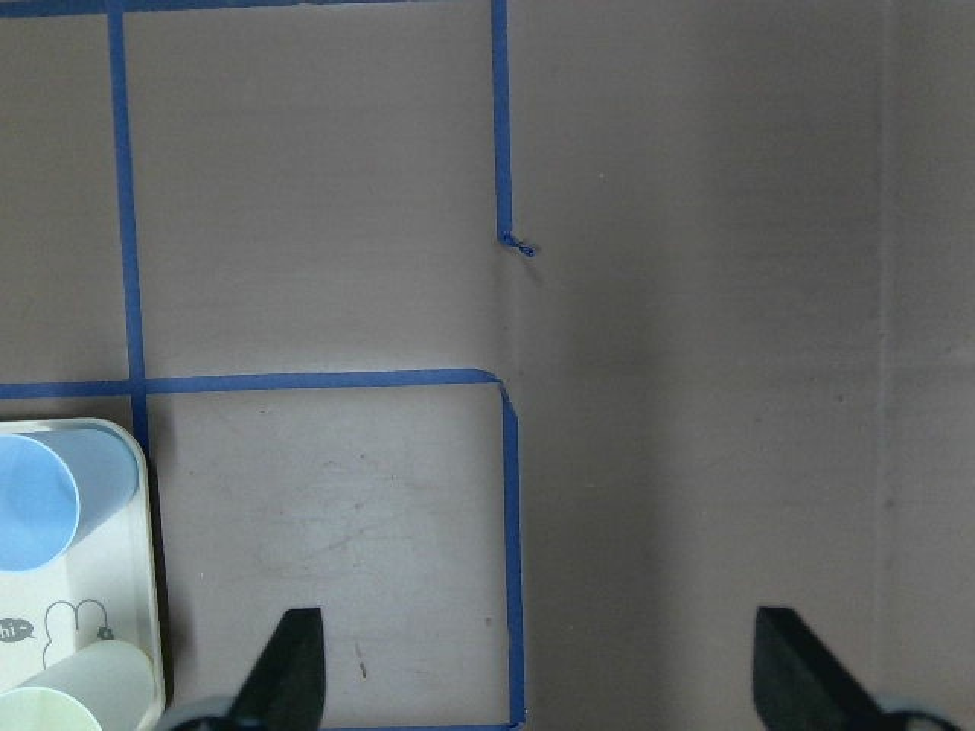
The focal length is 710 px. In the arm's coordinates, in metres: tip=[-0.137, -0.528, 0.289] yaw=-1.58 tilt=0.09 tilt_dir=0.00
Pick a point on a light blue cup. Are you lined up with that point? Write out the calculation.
Light blue cup: pixel (41, 506)
Where the gripper would land: (515, 445)
Error right in the picture ≈ -0.293 m
Error up in the picture ≈ -0.030 m
Picture right, in the arm's axes = (cos(yaw), sin(yaw)) = (cos(-1.58), sin(-1.58)) = (-0.009, -1.000)
Picture up, in the arm's axes = (-sin(yaw), cos(yaw)) = (1.000, -0.009)
Move = error right · picture right + error up · picture up = -0.293 · (-0.009, -1.000) + (-0.030) · (1.000, -0.009) = (-0.027, 0.293) m
New position = tip + move = (-0.137, -0.528) + (-0.027, 0.293) = (-0.164, -0.235) m
Distance to move = √((-0.027)² + 0.293²) = 0.294 m
Lined up (within 0.02 m)? 0.294 ≥ 0.02, so no
